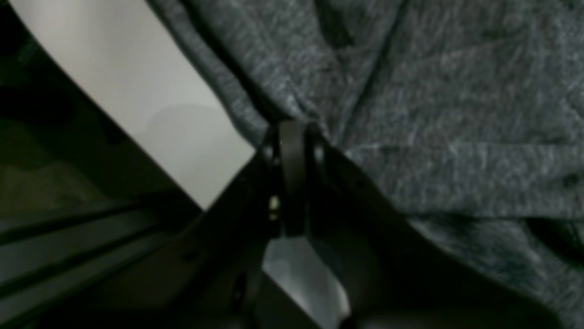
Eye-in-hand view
Query: What's the depth of the point at (305, 68) in this frame (cm)? No need to be exact.
Result: 13 cm
Query: Next: the point at (356, 190) or the point at (185, 162), which is closer to the camera?
Result: the point at (356, 190)
Query: How far away does the point at (494, 186) sit from the point where this was shot (cm)? No need to be exact.
Result: 11 cm
Query: the depth at the point at (148, 77) (cm)? No need to be exact.
Result: 13 cm
Query: Tell me the distance between the point at (305, 68) and the point at (498, 220). I need it in cm. No need to be exact.
Result: 11 cm
Query: In the actual world, the point at (92, 67) is how far from the point at (356, 190) (cm)? No need to be exact.
Result: 13 cm
Query: How far is the point at (498, 220) from me, looking through this camera (cm)? No need to be exact.
Result: 12 cm
